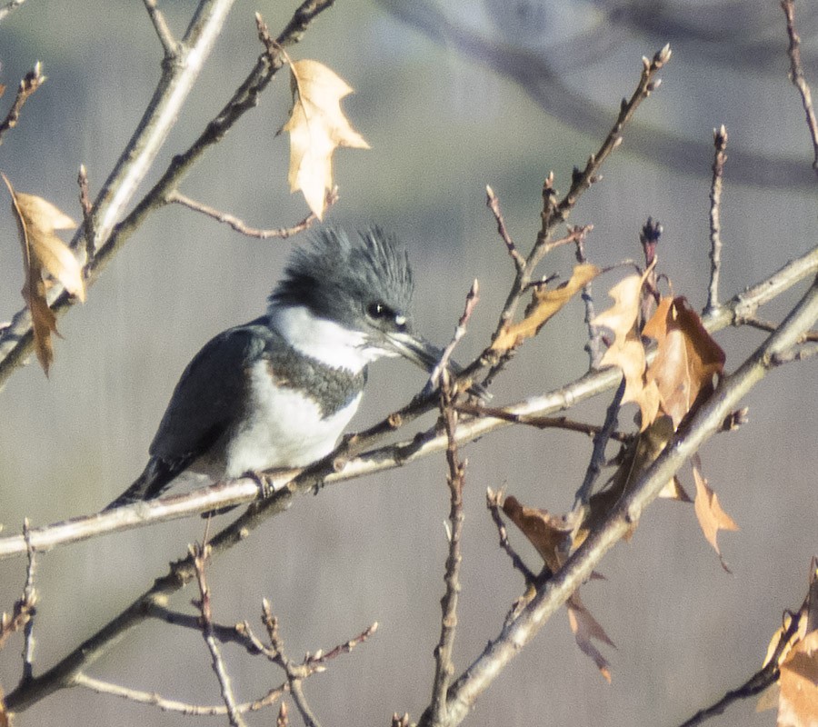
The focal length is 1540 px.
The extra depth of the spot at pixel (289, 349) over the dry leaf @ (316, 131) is 0.29 meters.
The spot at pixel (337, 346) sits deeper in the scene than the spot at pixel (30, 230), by 0.35 meters.
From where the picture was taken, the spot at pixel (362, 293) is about 0.99 meters away.
